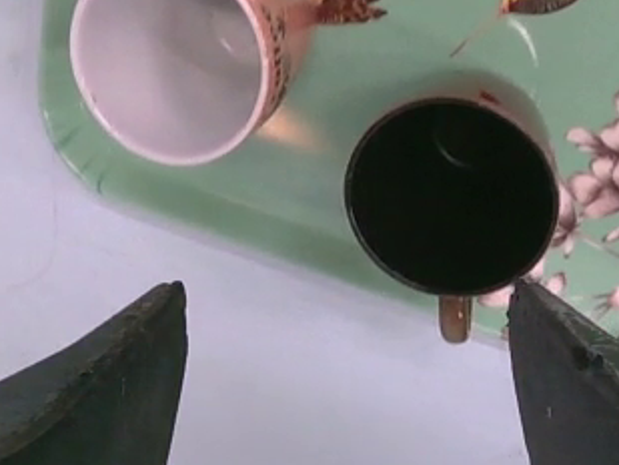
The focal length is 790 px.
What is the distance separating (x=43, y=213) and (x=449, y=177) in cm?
21.6

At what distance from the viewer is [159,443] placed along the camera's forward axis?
0.429ft

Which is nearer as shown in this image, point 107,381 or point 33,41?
point 107,381

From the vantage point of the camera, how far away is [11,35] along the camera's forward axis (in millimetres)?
370

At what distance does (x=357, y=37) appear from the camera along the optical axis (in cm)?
31.7

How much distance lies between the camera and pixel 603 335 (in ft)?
0.373

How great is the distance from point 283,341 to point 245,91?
0.136 metres

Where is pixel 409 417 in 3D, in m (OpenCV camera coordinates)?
(0.050, 0.093, 0.393)

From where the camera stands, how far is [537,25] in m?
0.294

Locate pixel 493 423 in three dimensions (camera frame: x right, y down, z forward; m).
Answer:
(0.090, 0.093, 0.380)

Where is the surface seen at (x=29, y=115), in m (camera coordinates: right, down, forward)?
(-0.136, -0.057, 0.385)

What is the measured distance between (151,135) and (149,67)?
3.4 cm

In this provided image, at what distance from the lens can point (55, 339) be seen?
0.442 m

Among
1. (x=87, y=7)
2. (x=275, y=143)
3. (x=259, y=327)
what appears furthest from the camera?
(x=259, y=327)

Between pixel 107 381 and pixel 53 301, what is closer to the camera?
pixel 107 381

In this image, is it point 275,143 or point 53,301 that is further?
point 53,301

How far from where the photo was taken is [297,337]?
0.392 m

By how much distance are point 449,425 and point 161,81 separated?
0.218 metres

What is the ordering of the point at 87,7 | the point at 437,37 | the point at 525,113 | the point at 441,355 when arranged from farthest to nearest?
the point at 441,355 > the point at 437,37 > the point at 525,113 > the point at 87,7

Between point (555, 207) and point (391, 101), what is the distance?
114 mm

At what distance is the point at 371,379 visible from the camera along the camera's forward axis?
39.0cm

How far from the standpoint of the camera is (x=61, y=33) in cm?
34.9

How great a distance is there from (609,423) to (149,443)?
2.76 inches
